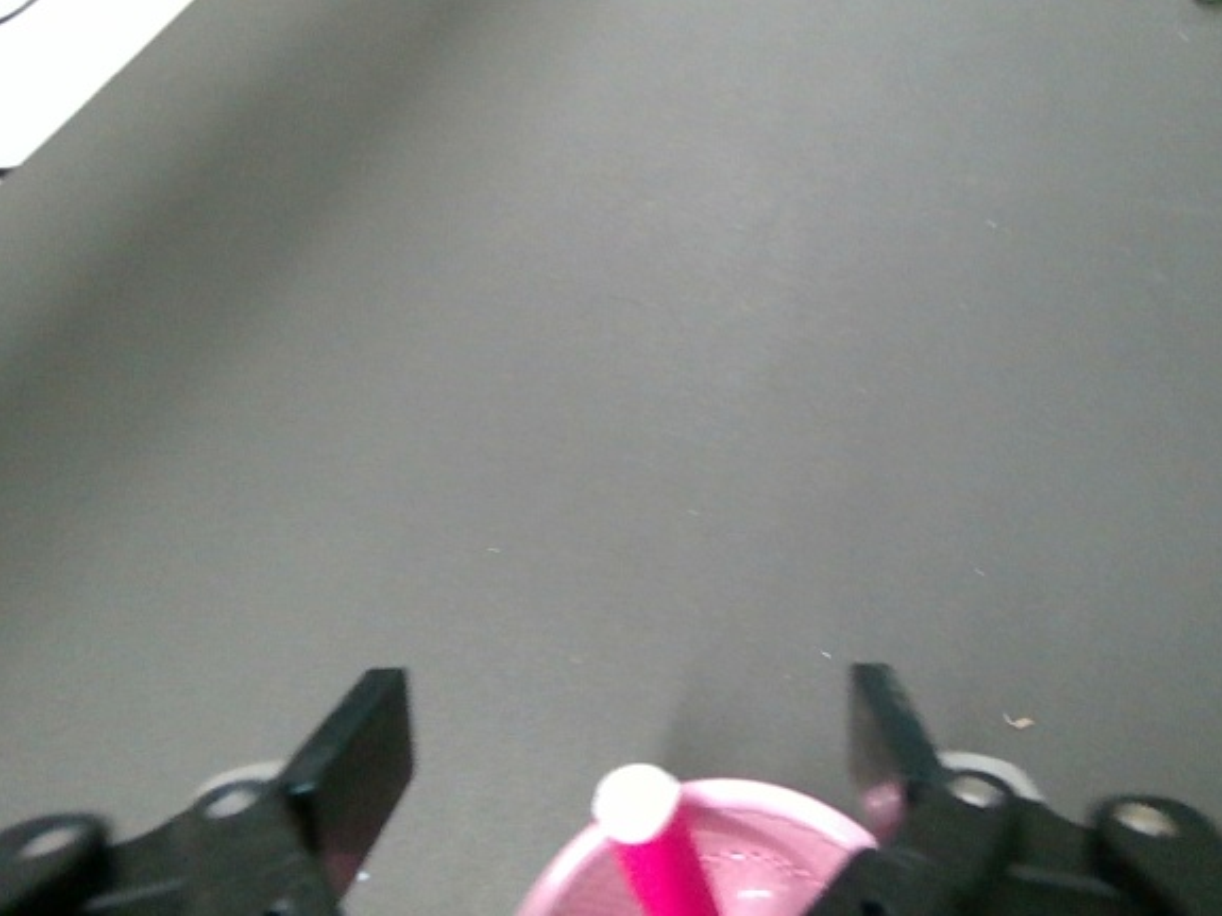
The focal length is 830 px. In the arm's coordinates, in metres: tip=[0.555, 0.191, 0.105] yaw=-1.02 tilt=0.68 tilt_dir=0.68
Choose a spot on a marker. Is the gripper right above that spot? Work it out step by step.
Marker: at (659, 863)
Spot straight below the gripper: (690, 806)
Gap right in the picture ≈ 0.004 m
Gap up in the picture ≈ -0.024 m
Picture right, in the arm's axes = (cos(yaw), sin(yaw)) = (cos(-1.02), sin(-1.02)) = (0.523, -0.852)
Picture up, in the arm's axes = (-sin(yaw), cos(yaw)) = (0.852, 0.523)
Move = gap right × picture right + gap up × picture up = 0.004 × (0.523, -0.852) + (-0.024) × (0.852, 0.523) = (-0.018, -0.016) m
Goal = tip + move = (0.555, 0.191) + (-0.018, -0.016) = (0.537, 0.175) m
Distance to move = √((-0.018)² + (-0.016)²) = 0.024 m
Lined up (within 0.02 m)? 0.024 ≥ 0.02, so no
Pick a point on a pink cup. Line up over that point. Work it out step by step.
Pink cup: at (753, 851)
Spot straight below the gripper: (690, 806)
Gap right in the picture ≈ 0.022 m
Gap up in the picture ≈ -0.019 m
Picture right, in the arm's axes = (cos(yaw), sin(yaw)) = (cos(-1.02), sin(-1.02)) = (0.523, -0.852)
Picture up, in the arm's axes = (-sin(yaw), cos(yaw)) = (0.852, 0.523)
Move = gap right × picture right + gap up × picture up = 0.022 × (0.523, -0.852) + (-0.019) × (0.852, 0.523) = (-0.005, -0.029) m
Goal = tip + move = (0.555, 0.191) + (-0.005, -0.029) = (0.550, 0.162) m
Distance to move = √((-0.005)² + (-0.029)²) = 0.029 m
Lined up before the move (within 0.02 m)? 0.029 ≥ 0.02, so no
